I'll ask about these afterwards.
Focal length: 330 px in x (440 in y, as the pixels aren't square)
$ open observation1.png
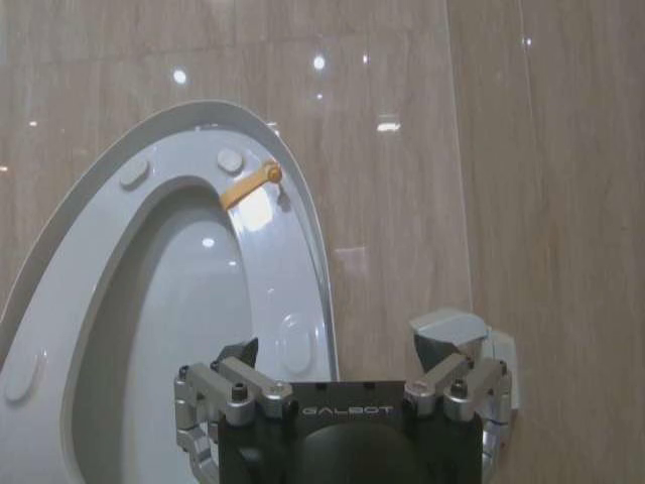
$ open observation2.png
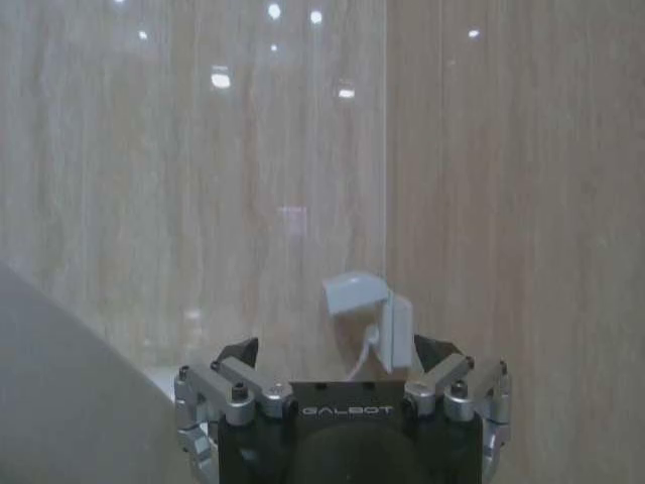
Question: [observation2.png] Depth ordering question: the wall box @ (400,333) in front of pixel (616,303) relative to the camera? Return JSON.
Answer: {"estimate": false}

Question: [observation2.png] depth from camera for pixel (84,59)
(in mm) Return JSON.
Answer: {"estimate_mm": 574}

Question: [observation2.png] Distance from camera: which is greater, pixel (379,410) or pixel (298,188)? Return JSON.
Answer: {"estimate": "pixel (298,188)"}

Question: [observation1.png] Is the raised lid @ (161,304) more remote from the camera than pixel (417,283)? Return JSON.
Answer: {"estimate": false}

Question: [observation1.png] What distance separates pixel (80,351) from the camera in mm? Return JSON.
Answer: {"estimate_mm": 356}

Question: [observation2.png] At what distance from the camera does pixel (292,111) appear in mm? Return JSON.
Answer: {"estimate_mm": 613}

